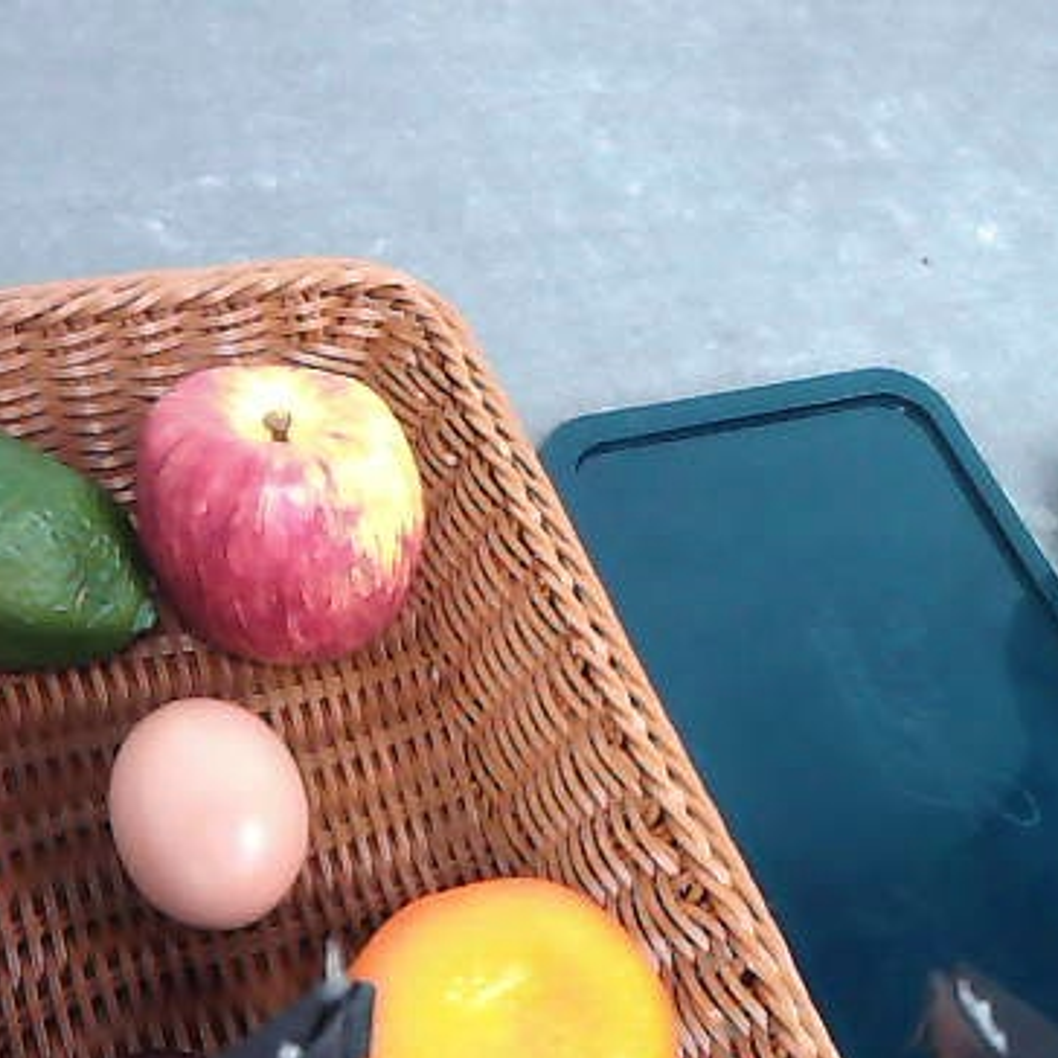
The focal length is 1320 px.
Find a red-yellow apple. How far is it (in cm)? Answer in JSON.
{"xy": [280, 507], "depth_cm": 31.5}
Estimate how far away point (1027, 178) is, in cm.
60.1
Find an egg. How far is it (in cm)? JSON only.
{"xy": [207, 800], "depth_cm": 30.1}
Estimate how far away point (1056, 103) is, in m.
0.64
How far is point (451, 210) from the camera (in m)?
0.50
